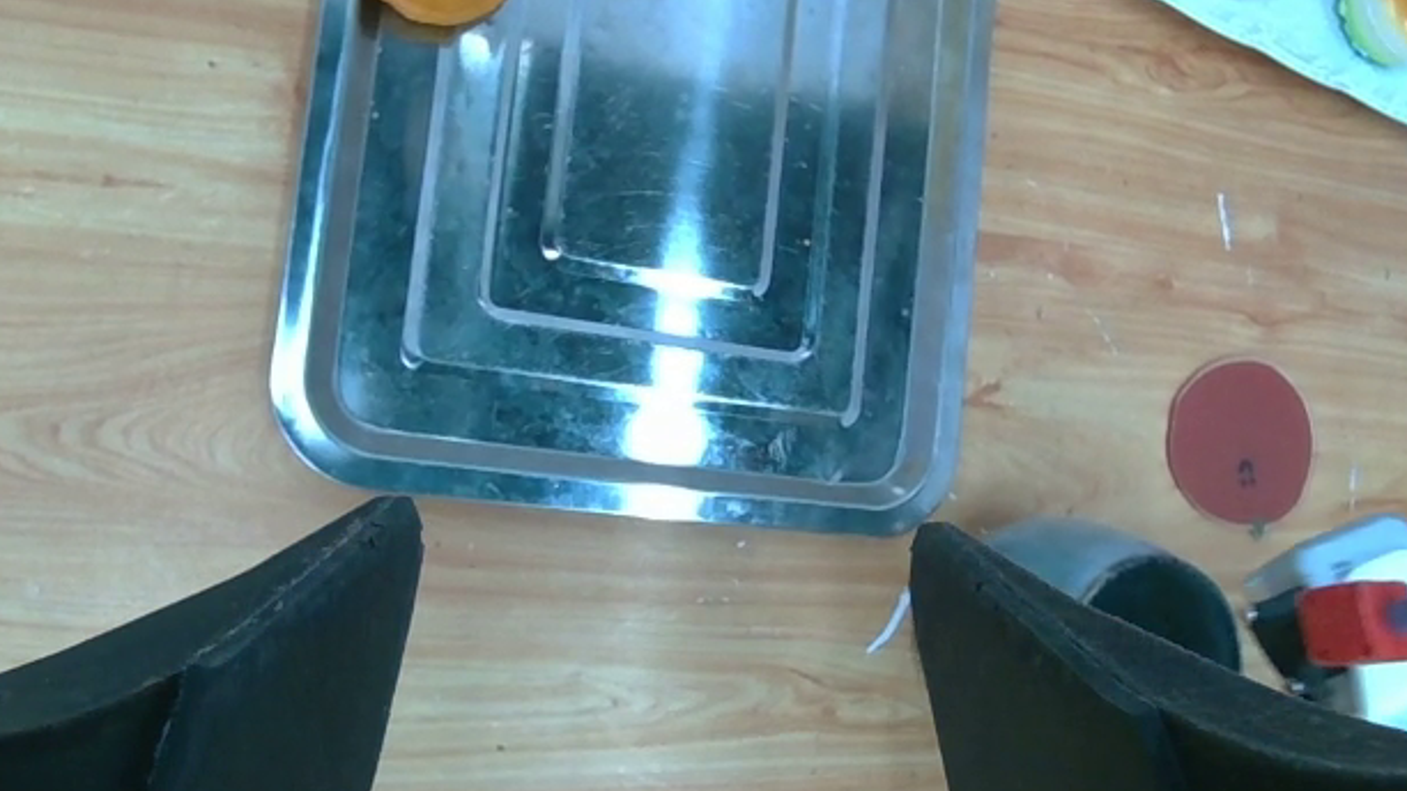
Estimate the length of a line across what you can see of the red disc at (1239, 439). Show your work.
True size ≈ 7.5 cm
Opposite edges: (1239, 362), (1239, 523)
Size in pixels = 523 − 362 = 161 px
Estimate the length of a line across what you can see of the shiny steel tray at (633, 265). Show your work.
True size ≈ 26.0 cm
Opposite edges: (305, 143), (977, 195)
Size in pixels = √((977 − 305)² + (195 − 143)²) = 674 px
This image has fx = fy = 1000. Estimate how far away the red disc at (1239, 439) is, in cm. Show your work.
Depth = focal length × true size / size in pixels = 1000 × 7.5 / 161 = 46.6 cm
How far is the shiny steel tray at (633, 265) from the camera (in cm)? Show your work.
Depth = focal length × true size / size in pixels = 1000 × 26.0 / 674 = 38.6 cm
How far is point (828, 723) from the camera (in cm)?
38.9
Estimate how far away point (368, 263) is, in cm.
34.0
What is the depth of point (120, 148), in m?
0.32
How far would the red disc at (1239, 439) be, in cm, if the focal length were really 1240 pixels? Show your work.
Depth = focal length × true size / size in pixels = 1240 × 7.5 / 161 = 57.8 cm
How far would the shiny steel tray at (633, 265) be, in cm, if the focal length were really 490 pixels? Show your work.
Depth = focal length × true size / size in pixels = 490 × 26.0 / 674 = 18.9 cm
